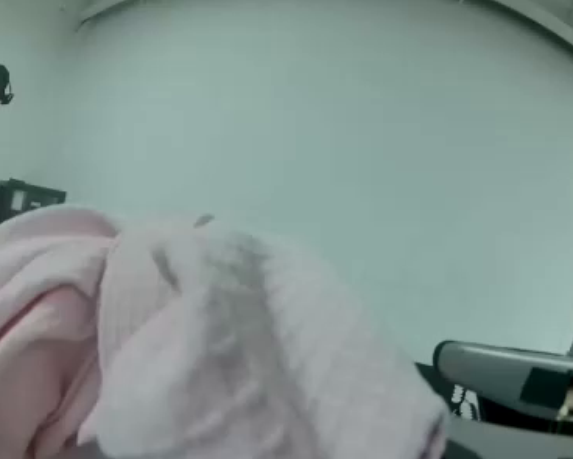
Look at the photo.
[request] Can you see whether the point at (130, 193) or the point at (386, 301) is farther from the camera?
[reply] point at (130, 193)
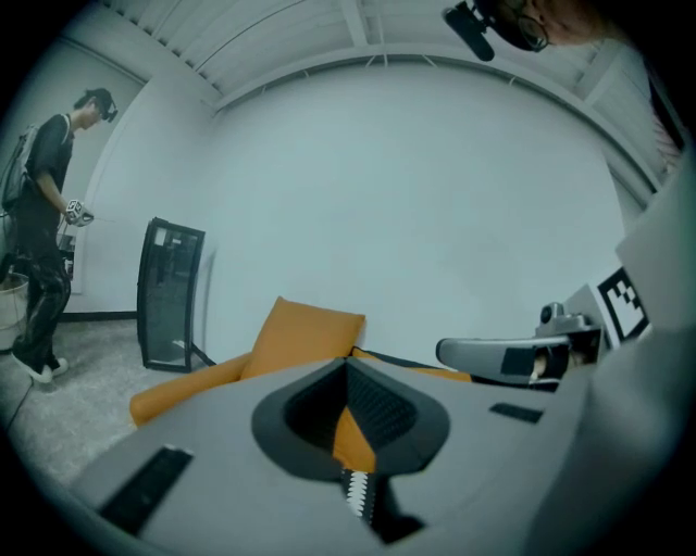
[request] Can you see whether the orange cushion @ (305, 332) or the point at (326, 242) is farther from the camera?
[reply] point at (326, 242)
